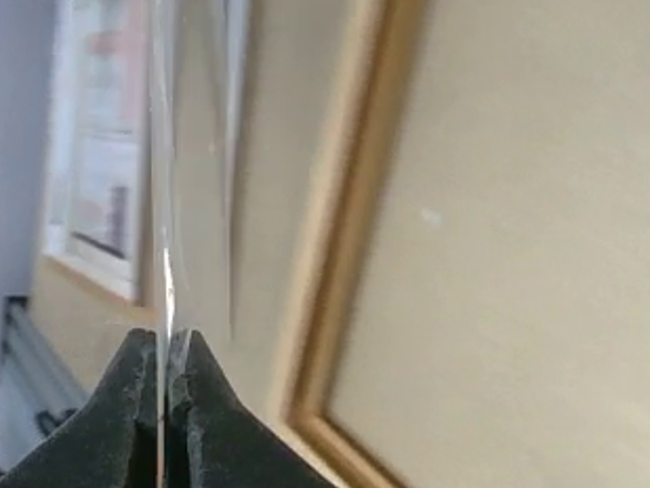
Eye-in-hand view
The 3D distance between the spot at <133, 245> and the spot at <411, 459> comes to 11 in.
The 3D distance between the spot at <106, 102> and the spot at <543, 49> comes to 15 in.
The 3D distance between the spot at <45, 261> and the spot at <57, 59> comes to 7 in.
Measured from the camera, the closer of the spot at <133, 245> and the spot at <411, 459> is the spot at <411, 459>.
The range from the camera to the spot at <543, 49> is 13 in.
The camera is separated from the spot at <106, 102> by 25 in.
